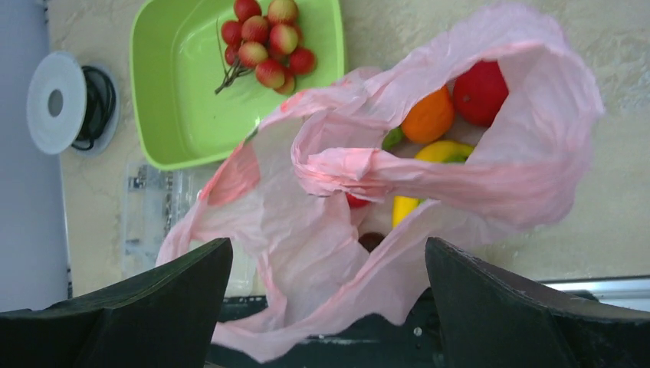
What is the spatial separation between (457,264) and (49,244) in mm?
956

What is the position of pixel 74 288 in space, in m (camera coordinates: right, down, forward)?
(-0.565, 0.220, 0.724)

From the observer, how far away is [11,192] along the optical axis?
2.343ft

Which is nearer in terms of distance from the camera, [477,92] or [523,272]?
[477,92]

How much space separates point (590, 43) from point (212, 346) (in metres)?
0.644

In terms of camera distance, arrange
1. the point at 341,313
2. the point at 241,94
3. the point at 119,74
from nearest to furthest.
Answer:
the point at 341,313, the point at 241,94, the point at 119,74

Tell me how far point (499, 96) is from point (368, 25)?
0.217 metres

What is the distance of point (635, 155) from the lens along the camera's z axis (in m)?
0.328

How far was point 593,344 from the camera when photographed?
0.168 feet

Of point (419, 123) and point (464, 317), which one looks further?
point (419, 123)

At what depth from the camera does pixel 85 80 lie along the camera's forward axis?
611mm

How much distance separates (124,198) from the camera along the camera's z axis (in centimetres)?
62.6

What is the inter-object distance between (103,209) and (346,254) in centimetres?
58.8

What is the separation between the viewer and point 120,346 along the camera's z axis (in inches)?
2.61

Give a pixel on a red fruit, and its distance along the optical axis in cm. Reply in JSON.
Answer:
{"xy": [480, 92], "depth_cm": 32.2}

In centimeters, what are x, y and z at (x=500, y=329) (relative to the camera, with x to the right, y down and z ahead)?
(4.0, 3.3, 7.8)

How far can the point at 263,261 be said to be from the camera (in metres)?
0.317

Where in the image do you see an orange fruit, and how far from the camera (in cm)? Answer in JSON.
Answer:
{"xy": [428, 117], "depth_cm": 34.7}

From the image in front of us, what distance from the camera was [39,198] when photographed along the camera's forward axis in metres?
0.756

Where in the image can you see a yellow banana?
(429, 154)
